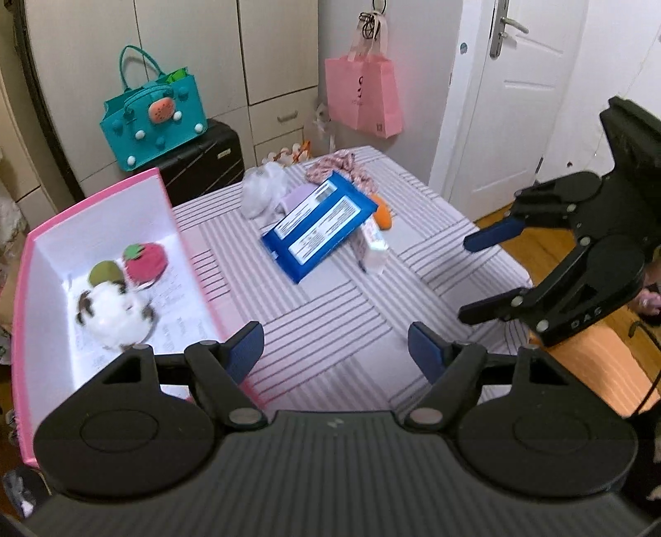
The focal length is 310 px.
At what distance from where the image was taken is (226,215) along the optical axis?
1.383ft

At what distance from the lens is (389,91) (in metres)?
0.86

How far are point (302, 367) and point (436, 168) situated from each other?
0.86m

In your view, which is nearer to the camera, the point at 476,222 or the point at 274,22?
the point at 274,22

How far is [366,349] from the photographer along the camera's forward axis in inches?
11.62

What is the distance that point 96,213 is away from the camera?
11.53 inches

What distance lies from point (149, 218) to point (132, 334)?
0.17 metres

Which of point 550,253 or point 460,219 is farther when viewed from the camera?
point 550,253

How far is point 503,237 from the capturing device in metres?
0.23

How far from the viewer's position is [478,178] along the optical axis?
1129 mm

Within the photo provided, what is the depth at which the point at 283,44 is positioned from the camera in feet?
3.18

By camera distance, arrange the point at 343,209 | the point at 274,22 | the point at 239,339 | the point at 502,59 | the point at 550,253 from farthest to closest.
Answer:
the point at 550,253, the point at 274,22, the point at 502,59, the point at 343,209, the point at 239,339

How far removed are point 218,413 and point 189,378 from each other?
1.11 inches

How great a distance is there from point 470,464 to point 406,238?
1.214ft

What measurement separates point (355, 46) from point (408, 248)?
870 millimetres

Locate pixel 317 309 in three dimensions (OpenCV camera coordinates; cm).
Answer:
(-1.7, 5.8, 32.5)

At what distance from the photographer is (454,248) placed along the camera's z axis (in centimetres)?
39.2

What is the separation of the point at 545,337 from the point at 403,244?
265 mm

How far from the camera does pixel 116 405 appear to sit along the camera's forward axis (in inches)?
2.01

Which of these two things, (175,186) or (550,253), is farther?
(550,253)

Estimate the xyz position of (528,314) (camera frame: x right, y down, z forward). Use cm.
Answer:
(11.6, 3.6, 15.5)

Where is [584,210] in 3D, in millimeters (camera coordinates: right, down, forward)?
(179, -31, 164)

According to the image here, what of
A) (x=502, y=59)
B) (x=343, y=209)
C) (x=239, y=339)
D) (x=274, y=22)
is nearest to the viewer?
(x=239, y=339)
